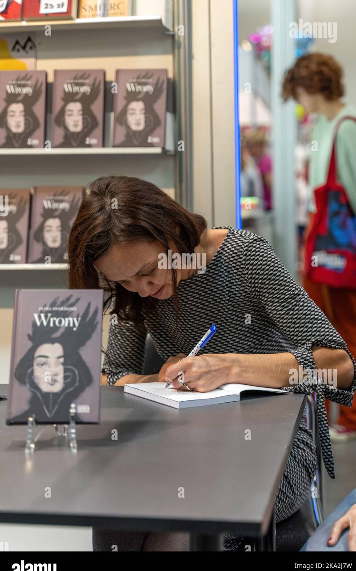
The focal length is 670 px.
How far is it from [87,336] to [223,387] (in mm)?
475

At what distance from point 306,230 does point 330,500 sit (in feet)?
5.20

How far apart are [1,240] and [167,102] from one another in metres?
0.94

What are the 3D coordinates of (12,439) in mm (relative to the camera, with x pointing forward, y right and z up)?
(1323, -325, -302)

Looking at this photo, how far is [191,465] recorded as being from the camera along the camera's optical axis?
111 centimetres

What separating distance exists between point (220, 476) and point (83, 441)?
0.34 meters

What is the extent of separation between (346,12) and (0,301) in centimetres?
642

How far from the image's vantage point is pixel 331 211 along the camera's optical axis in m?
3.68

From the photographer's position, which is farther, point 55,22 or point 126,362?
point 55,22

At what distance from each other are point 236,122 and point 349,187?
1051 millimetres

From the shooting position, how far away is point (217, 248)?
1873 millimetres

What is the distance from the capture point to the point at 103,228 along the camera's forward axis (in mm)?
1650

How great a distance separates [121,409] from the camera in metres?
1.52

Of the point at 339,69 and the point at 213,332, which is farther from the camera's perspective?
the point at 339,69

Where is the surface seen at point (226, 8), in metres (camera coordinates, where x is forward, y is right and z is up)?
(2.78, 0.20, 1.15)

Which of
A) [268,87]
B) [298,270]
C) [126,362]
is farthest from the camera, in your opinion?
[268,87]

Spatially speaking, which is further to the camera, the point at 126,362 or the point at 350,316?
the point at 350,316

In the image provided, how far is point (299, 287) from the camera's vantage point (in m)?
1.76

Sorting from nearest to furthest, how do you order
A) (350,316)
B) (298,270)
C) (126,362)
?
1. (126,362)
2. (350,316)
3. (298,270)

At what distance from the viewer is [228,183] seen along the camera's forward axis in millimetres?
2843

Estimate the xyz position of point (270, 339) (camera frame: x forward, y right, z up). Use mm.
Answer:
(1880, 260, -151)

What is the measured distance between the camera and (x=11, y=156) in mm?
3049

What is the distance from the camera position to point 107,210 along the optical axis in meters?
1.67
